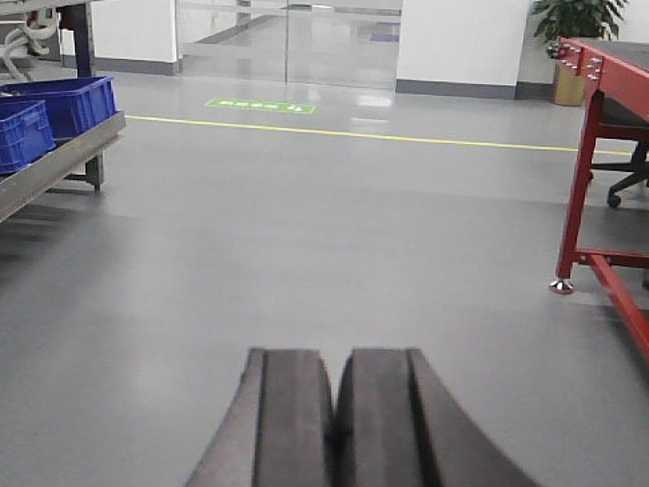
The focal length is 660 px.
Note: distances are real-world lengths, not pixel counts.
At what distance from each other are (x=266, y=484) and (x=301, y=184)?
302.0cm

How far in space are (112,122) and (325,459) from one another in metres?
2.693

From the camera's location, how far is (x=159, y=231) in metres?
2.516

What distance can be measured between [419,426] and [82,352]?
5.958 ft

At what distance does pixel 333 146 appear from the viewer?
3.743 m

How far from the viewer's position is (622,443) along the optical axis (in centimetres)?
153.2

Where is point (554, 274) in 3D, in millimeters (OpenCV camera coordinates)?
(811, 108, 2328)

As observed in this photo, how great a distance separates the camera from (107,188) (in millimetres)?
2919

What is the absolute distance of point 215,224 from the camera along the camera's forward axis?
2593 millimetres

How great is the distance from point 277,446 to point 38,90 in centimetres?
283.5

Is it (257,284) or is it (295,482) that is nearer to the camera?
(295,482)

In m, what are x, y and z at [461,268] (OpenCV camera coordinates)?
(0.482, 0.090, 2.325)

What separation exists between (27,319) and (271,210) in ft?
3.667

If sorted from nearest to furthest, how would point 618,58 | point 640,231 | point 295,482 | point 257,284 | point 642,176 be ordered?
point 295,482 < point 618,58 < point 257,284 < point 640,231 < point 642,176

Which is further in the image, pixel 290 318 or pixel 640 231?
pixel 640 231

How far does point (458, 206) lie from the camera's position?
2916mm

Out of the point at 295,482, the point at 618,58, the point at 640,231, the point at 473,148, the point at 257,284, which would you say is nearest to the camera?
the point at 295,482

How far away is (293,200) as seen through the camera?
9.449ft

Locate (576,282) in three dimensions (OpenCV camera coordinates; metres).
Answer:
(0.868, 0.133, 2.282)

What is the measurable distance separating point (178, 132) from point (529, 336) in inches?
100.92

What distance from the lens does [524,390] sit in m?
1.698

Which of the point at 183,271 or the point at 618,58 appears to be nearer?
the point at 618,58

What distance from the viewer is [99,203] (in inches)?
108.20
